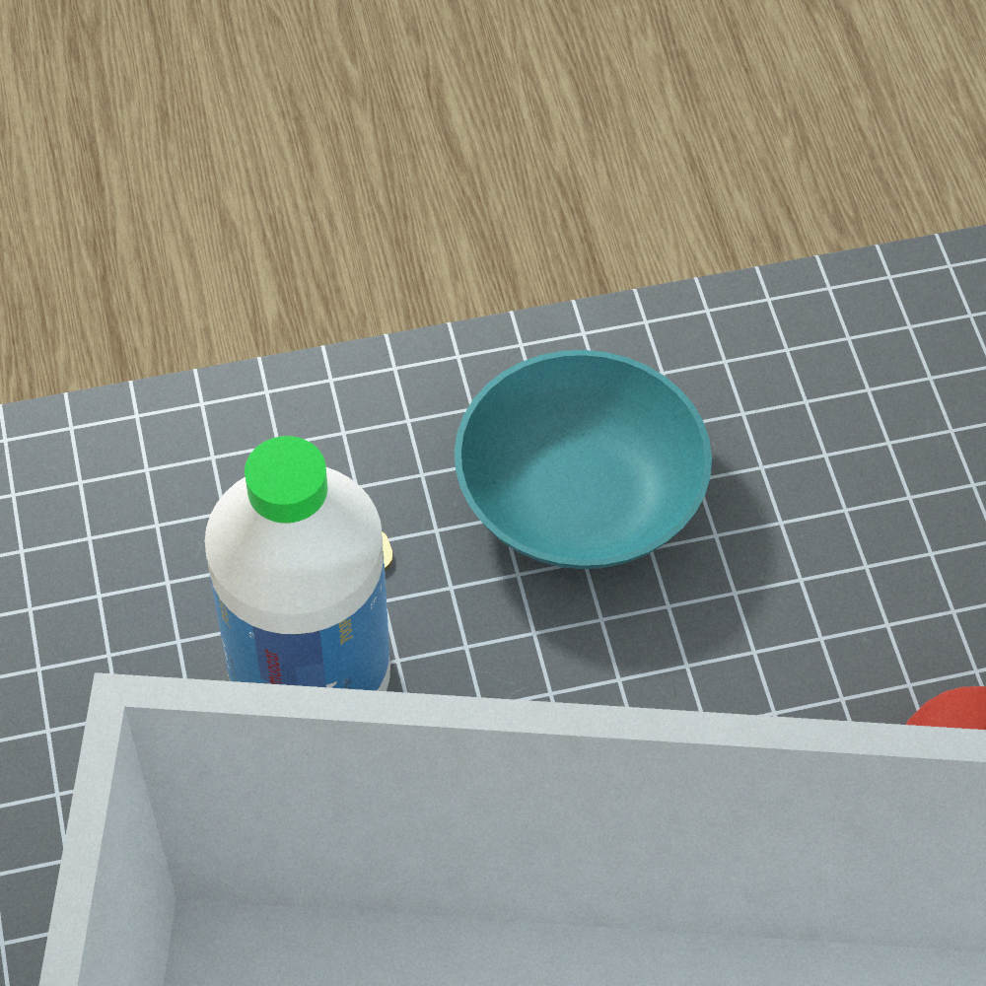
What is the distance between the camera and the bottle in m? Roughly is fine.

0.89 meters.

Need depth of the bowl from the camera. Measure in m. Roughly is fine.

1.06 meters.

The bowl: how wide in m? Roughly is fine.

0.11 meters.

